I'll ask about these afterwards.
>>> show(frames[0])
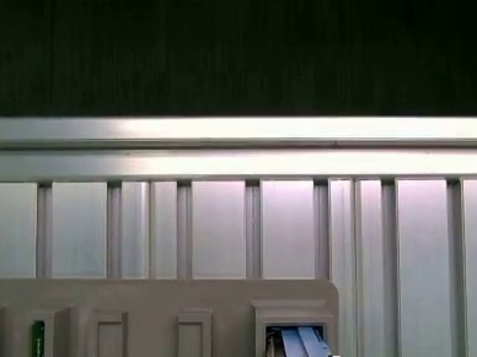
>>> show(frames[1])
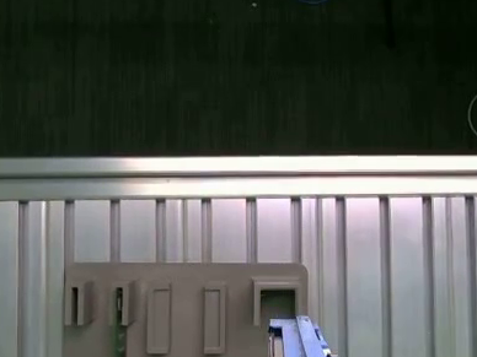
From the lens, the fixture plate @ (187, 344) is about 41cm away.
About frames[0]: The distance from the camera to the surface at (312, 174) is 28cm.
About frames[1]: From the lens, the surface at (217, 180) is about 43cm away.
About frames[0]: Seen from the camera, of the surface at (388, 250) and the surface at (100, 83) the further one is the surface at (100, 83).
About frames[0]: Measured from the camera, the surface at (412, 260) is 28cm away.
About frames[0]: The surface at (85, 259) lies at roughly 28cm from the camera.
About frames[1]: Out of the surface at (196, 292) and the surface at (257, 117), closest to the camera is the surface at (196, 292).
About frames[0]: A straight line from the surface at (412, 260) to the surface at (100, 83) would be 98cm long.
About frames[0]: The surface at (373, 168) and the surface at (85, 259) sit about 17cm from each other.
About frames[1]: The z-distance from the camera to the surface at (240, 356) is 41cm.
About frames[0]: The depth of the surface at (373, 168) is 28cm.
